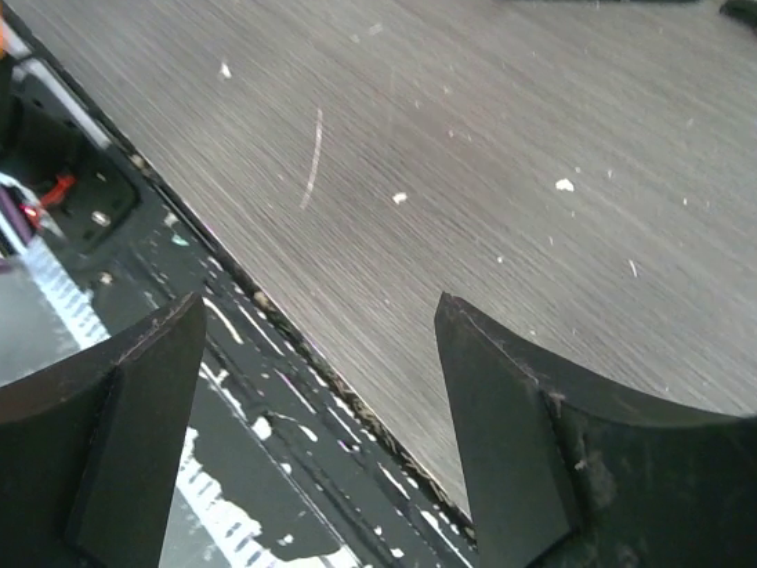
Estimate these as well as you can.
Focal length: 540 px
end effector tip to the black-and-white striped cloth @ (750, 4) distance (metres) = 0.355
